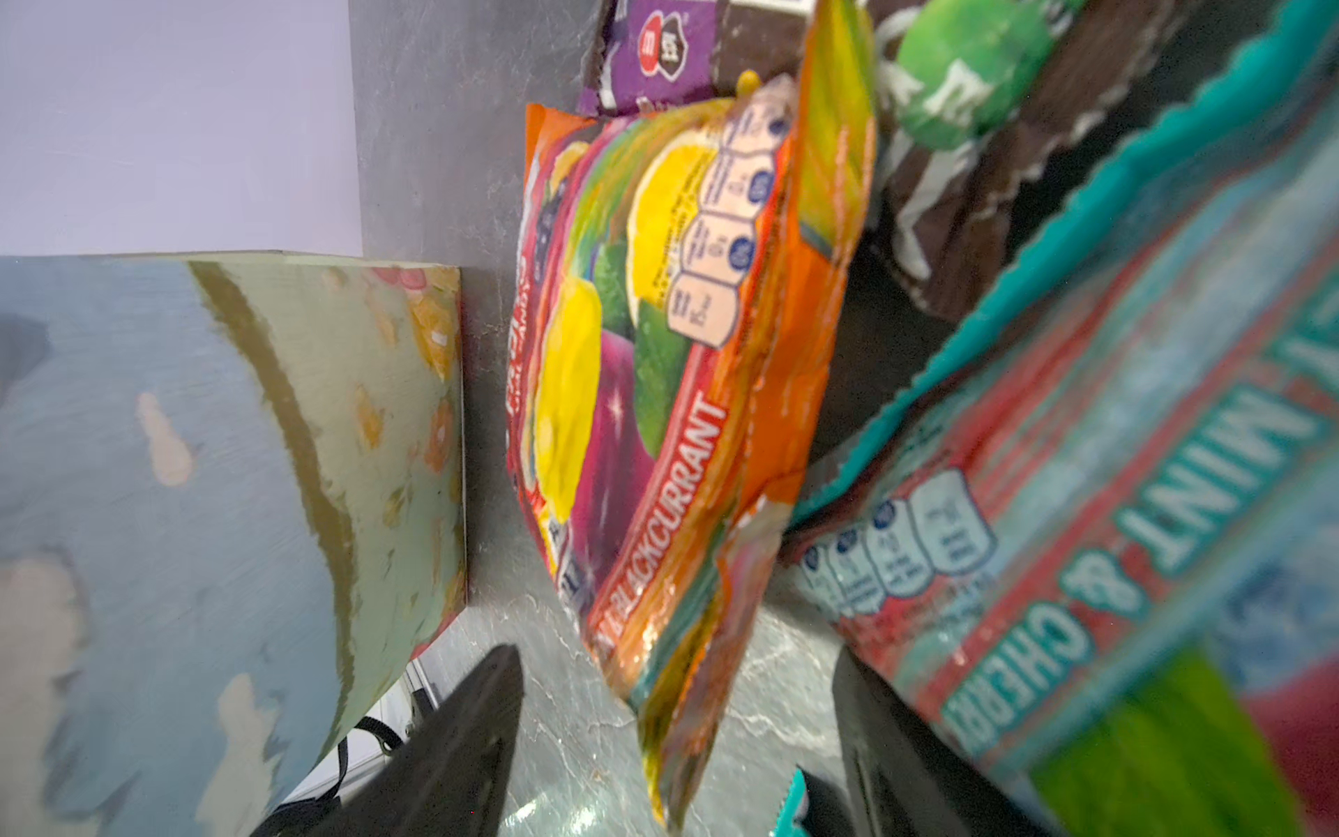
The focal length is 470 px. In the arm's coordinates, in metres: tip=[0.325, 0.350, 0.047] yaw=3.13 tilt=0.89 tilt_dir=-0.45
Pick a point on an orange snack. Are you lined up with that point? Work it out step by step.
Orange snack: at (674, 348)
Where the gripper would land if it went straight down: (675, 674)
Error right in the image ≈ 0.011 m
Error up in the image ≈ 0.061 m
Image right, in the arm's axes = (cos(yaw), sin(yaw)) = (cos(3.13), sin(3.13)) = (-1.000, 0.012)
Image up, in the arm's axes = (-sin(yaw), cos(yaw)) = (-0.012, -1.000)
Move = error right * image right + error up * image up = 0.011 * (-1.000, 0.012) + 0.061 * (-0.012, -1.000) = (-0.012, -0.061) m
Target = tip + move = (0.325, 0.350) + (-0.012, -0.061) = (0.313, 0.289) m
Length of the move = sqrt((-0.012)^2 + (-0.061)^2) = 0.062 m
Lined up (within 0.02 m)? 0.062 >= 0.02, so no
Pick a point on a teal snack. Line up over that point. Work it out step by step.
Teal snack: at (1086, 471)
Where the gripper would land if it went straight down: (675, 674)
Error right in the image ≈ 0.058 m
Error up in the image ≈ 0.051 m
Image right, in the arm's axes = (cos(yaw), sin(yaw)) = (cos(3.13), sin(3.13)) = (-1.000, 0.012)
Image up, in the arm's axes = (-sin(yaw), cos(yaw)) = (-0.012, -1.000)
Move = error right * image right + error up * image up = 0.058 * (-1.000, 0.012) + 0.051 * (-0.012, -1.000) = (-0.059, -0.050) m
Target = tip + move = (0.325, 0.350) + (-0.059, -0.050) = (0.266, 0.300) m
Length of the move = sqrt((-0.059)^2 + (-0.050)^2) = 0.077 m
Already lined up (within 0.02 m)? 0.077 >= 0.02, so no
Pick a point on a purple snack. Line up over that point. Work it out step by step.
Purple snack: at (660, 44)
Where the gripper would land if it went straight down: (675, 674)
Error right in the image ≈ -0.021 m
Error up in the image ≈ 0.124 m
Image right, in the arm's axes = (cos(yaw), sin(yaw)) = (cos(3.13), sin(3.13)) = (-1.000, 0.012)
Image up, in the arm's axes = (-sin(yaw), cos(yaw)) = (-0.012, -1.000)
Move = error right * image right + error up * image up = -0.021 * (-1.000, 0.012) + 0.124 * (-0.012, -1.000) = (0.020, -0.124) m
Target = tip + move = (0.325, 0.350) + (0.020, -0.124) = (0.345, 0.226) m
Length of the move = sqrt(0.020^2 + (-0.124)^2) = 0.126 m
Already lined up (within 0.02 m)? 0.126 >= 0.02, so no
